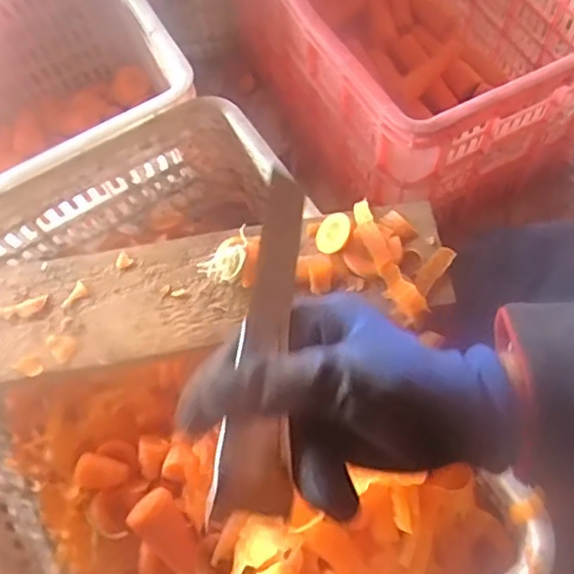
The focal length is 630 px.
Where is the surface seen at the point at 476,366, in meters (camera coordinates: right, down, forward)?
(0.092, 0.038, 0.306)

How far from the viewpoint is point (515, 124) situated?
69.8 centimetres

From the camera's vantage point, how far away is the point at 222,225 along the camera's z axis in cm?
84.3

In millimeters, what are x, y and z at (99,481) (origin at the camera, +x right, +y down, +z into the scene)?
(-162, 168, 607)

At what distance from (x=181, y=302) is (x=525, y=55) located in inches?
26.34

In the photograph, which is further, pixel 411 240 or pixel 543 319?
pixel 411 240

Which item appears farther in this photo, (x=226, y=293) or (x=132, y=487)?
(x=132, y=487)

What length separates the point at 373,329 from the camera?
312 millimetres

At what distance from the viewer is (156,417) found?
0.630 m

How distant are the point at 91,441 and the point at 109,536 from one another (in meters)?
0.082

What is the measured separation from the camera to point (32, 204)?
0.638 m

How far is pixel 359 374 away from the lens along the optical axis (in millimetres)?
286

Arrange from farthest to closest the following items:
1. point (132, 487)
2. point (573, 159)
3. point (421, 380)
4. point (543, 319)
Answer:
point (573, 159), point (132, 487), point (543, 319), point (421, 380)

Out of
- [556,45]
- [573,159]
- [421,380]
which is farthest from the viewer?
[573,159]

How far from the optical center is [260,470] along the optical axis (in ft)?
1.004

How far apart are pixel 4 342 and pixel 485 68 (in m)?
0.789

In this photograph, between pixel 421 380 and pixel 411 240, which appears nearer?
pixel 421 380

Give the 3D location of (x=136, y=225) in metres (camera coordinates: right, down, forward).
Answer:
(-0.173, -0.074, 0.757)

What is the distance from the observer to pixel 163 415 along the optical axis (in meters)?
0.630

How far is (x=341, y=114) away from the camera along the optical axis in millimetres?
748

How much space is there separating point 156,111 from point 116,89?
34.4cm

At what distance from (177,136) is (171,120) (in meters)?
0.033

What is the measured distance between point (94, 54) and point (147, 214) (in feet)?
1.144
